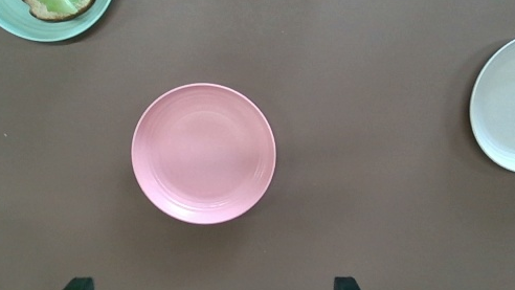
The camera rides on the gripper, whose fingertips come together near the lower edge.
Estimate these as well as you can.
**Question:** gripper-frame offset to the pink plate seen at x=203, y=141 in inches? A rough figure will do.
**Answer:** left: 2; up: 1; forward: 16

